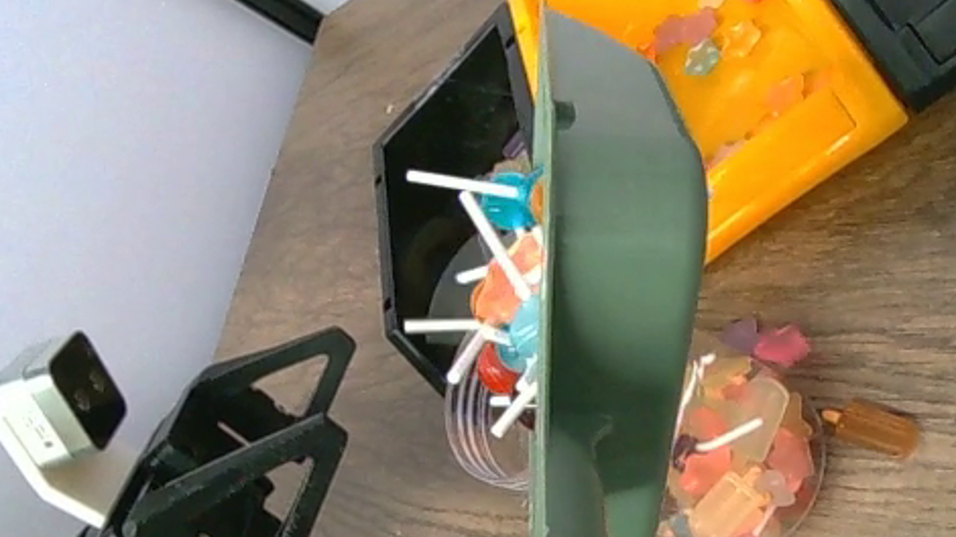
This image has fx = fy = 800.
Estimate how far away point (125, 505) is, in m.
0.32
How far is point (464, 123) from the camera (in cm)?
45.6
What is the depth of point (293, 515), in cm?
30.4
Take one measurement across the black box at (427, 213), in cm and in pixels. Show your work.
Physical span ≈ 17.7 cm
Opposite edges: (386, 332), (498, 9)
Span in pixels = √((498 - 386)² + (332 - 9)²) = 342 px
